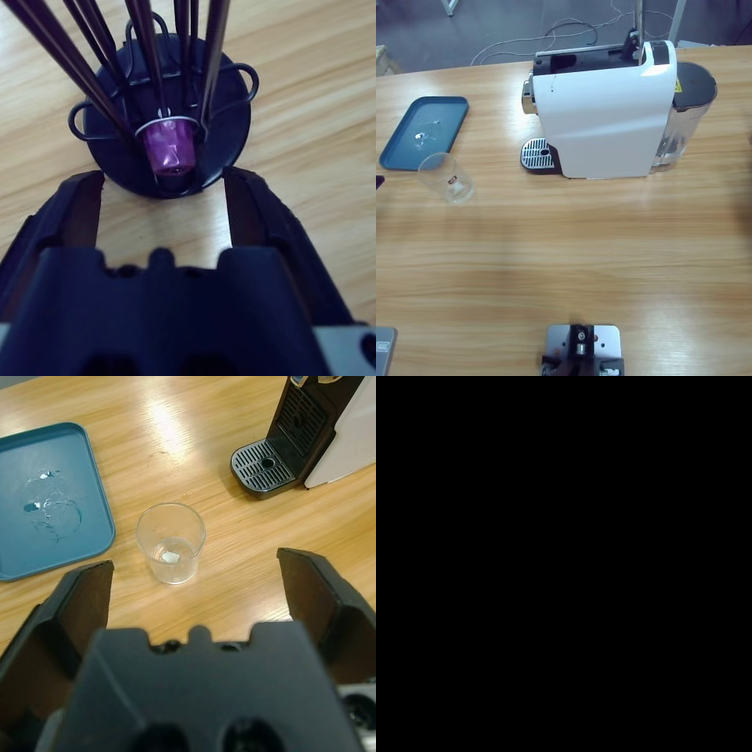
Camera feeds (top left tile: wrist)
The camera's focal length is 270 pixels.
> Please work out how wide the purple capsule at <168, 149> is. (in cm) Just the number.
2.7
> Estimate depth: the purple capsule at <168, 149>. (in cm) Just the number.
14.1
